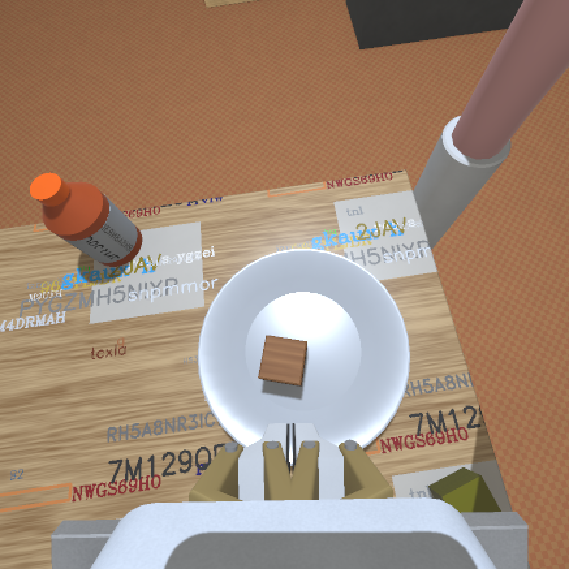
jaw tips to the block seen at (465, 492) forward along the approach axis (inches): 6.2
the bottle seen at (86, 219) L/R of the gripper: left
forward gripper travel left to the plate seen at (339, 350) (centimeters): 24.7
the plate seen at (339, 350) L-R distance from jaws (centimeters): right by 5.5
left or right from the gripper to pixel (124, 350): left
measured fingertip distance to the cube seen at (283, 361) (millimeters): 207
